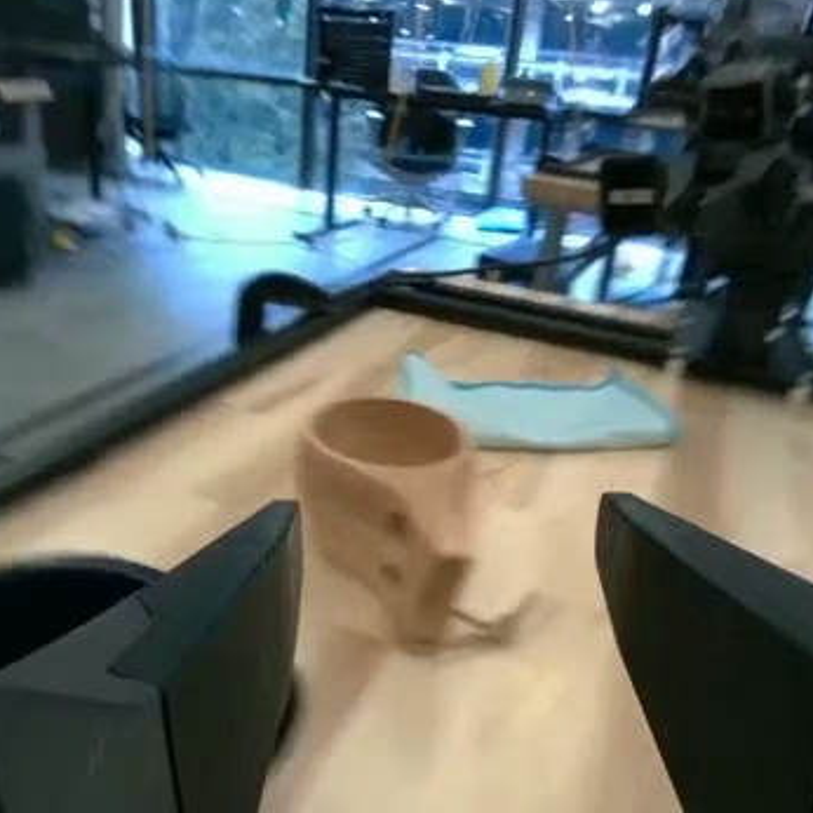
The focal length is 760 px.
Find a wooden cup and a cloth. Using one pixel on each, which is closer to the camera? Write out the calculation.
Wooden cup: at (412, 445), depth ≈ 41.8 cm
Cloth: at (518, 414), depth ≈ 56.6 cm
Comparison: 41.8 < 56.6
Answer: wooden cup
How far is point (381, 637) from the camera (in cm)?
35.3
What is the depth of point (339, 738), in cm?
29.7
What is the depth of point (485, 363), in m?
0.70
